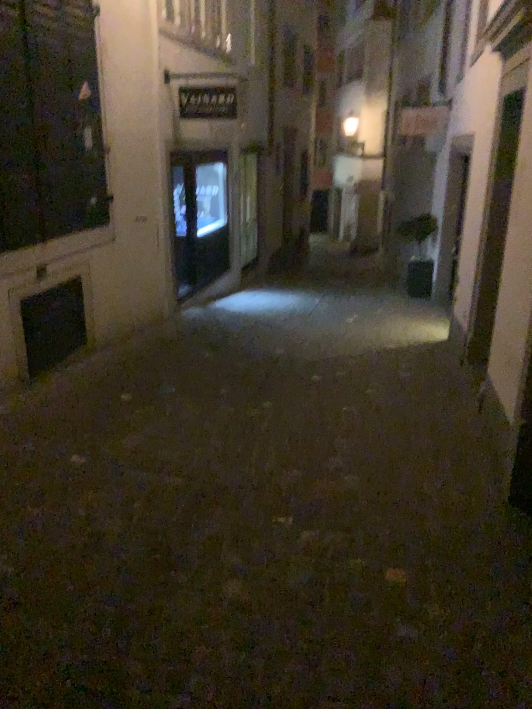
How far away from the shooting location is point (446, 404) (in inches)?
163

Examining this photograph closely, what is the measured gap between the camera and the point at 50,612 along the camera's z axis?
2.04m

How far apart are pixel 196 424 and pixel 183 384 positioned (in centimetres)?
44

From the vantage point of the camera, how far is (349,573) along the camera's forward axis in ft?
7.61

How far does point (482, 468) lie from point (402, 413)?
0.85m

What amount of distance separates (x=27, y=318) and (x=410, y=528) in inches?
126

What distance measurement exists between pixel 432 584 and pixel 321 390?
212 centimetres

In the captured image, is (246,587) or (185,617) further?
(246,587)

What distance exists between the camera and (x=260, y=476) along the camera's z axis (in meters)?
3.15

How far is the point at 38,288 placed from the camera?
4.49 m

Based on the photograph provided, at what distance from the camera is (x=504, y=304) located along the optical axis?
4.03 m

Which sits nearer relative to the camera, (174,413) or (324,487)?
(324,487)

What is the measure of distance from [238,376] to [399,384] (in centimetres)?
120

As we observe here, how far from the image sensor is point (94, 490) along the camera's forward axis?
2.93 meters

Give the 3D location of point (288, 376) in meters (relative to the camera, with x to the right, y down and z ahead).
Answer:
(0.18, 0.23, 4.48)

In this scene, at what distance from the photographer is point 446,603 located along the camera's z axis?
2.16m

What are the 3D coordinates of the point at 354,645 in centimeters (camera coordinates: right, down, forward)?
(30, 99, 196)

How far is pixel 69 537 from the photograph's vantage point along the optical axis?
8.28 ft

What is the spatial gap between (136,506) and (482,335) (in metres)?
2.94

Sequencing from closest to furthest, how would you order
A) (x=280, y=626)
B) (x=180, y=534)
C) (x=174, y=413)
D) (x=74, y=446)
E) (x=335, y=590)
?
(x=280, y=626) → (x=335, y=590) → (x=180, y=534) → (x=74, y=446) → (x=174, y=413)

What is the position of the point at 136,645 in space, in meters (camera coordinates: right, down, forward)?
(-0.42, 0.98, 1.93)

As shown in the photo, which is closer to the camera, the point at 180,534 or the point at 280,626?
the point at 280,626

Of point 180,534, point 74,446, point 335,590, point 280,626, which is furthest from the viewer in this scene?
point 74,446
